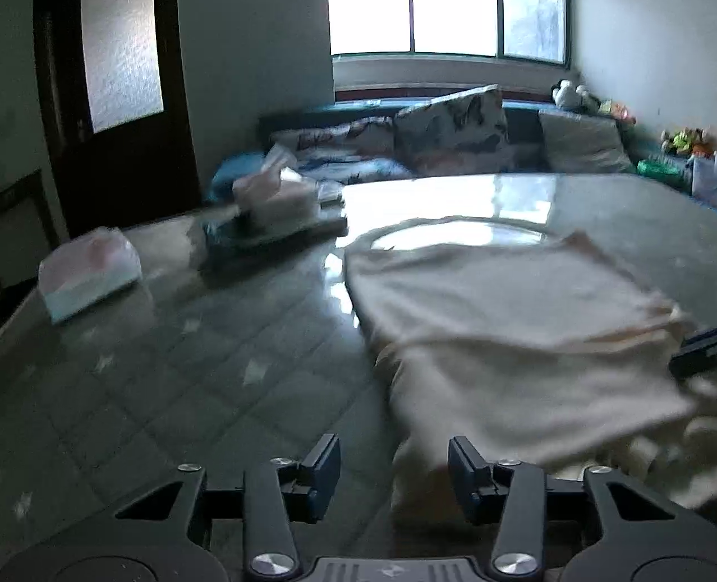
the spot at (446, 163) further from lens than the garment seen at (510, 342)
Yes
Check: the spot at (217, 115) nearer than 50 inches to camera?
No
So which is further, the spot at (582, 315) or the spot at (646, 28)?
The spot at (646, 28)
